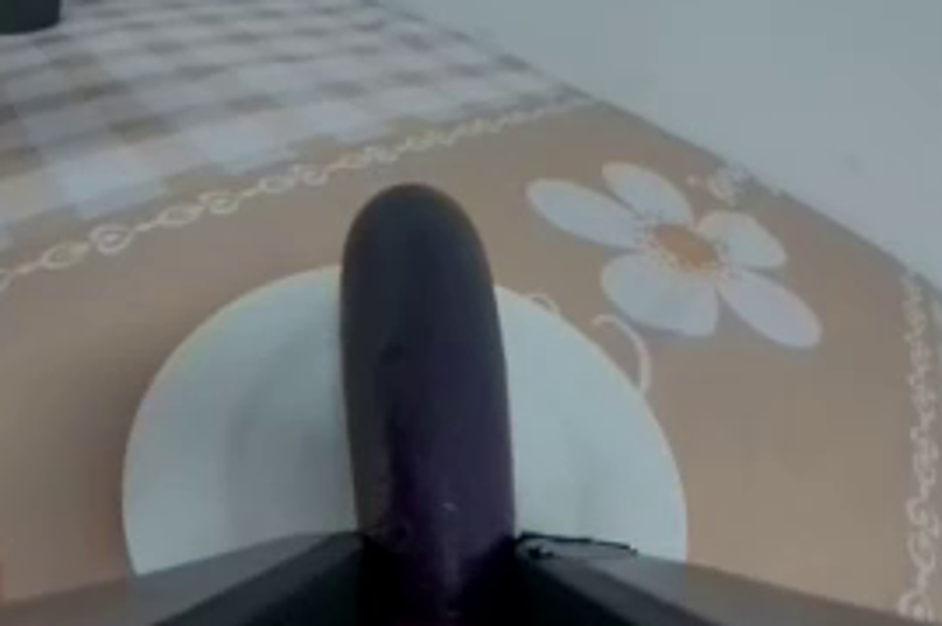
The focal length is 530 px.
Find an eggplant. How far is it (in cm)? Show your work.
Position in the image: (421, 340)
Edge pixels: (356, 510), (513, 498)
Span in the image = sqrt((513 - 356)^2 + (510 - 498)^2) = 157 px
Physical span: about 3.4 cm
Depth = focal length * physical span / span in the image = 530 * 3.4 / 157 = 11.5 cm
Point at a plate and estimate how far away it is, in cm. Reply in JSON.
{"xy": [236, 456], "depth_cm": 15.1}
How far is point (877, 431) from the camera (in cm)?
21.8
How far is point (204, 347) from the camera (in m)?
0.166
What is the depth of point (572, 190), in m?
0.336
